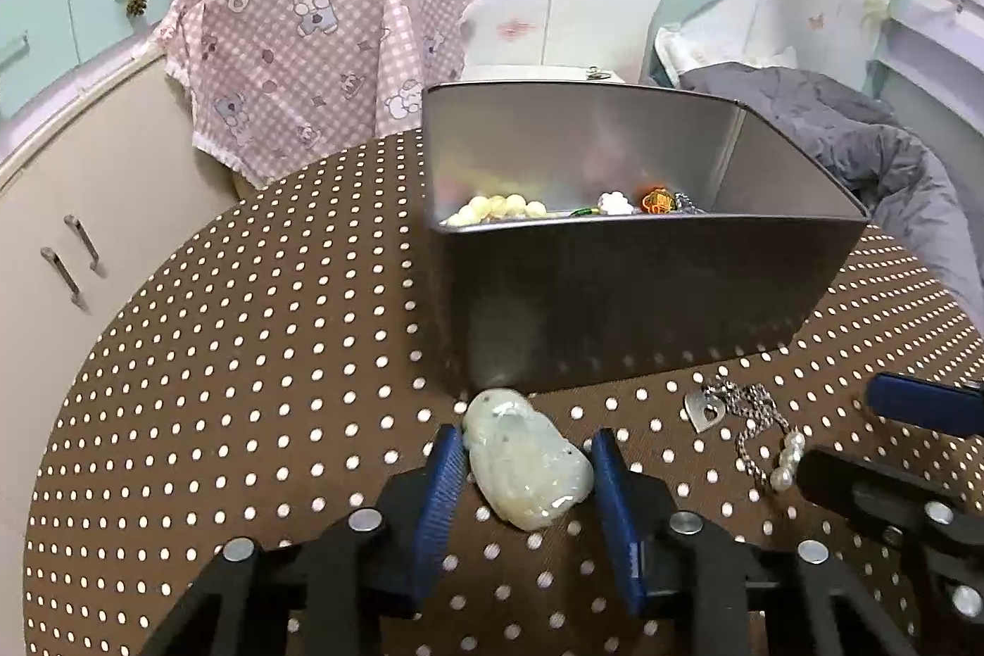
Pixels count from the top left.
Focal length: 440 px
Q1. If a camera held a short fixed distance away must tile images to capture a whole object, which of the pale jade pendant or the metal box at x=635, y=295 would need fewer tiles?
A1. The pale jade pendant

Q2. If a robot planned a grasp for the metal box at x=635, y=295 assuming it was the size of the pale jade pendant, would it underestimate or overestimate the object's width?
A2. Underestimate

